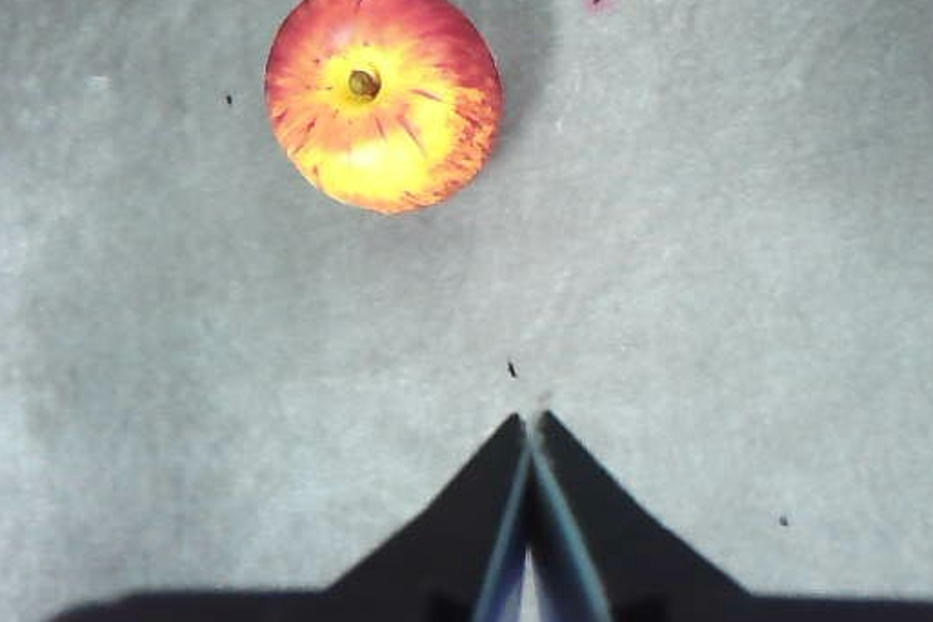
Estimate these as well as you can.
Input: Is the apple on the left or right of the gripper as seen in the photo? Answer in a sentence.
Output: The apple is positioned to the gripper's left.
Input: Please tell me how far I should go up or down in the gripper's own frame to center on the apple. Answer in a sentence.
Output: For the arm to point straight at the apple, its up/down shift in the gripper's own frame is 1.3 inches up.
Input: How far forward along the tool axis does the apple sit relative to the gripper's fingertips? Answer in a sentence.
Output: The forward offset of the apple from the gripper's fingertips along the approach axis is 5.5 inches.
